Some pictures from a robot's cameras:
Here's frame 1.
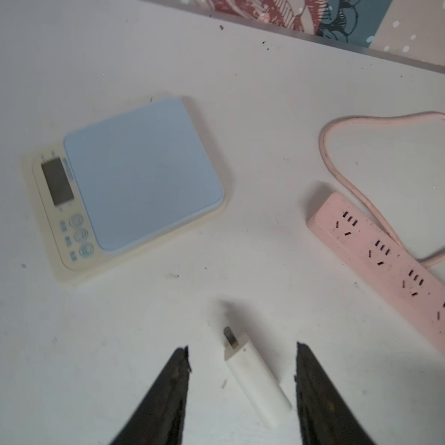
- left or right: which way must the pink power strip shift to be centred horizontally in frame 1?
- left
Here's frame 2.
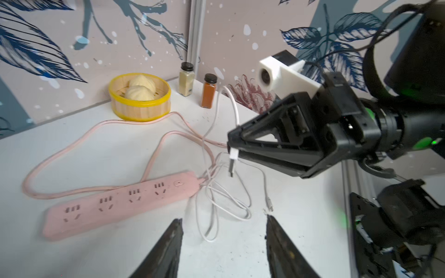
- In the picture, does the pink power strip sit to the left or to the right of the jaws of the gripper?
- left
